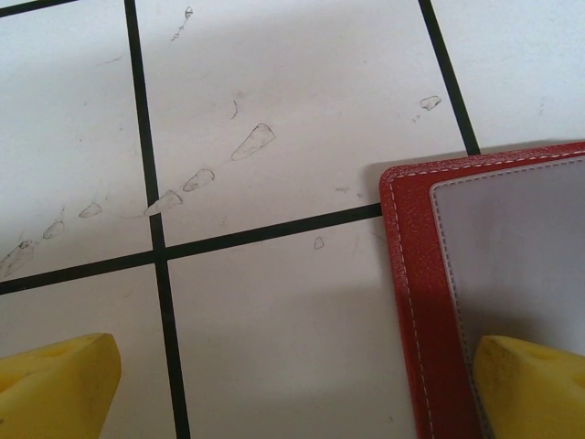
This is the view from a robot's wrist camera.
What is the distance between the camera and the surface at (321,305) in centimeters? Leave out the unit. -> 10.4
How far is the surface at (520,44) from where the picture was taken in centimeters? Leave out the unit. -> 11.5
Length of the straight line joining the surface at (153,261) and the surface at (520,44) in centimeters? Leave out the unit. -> 13.5
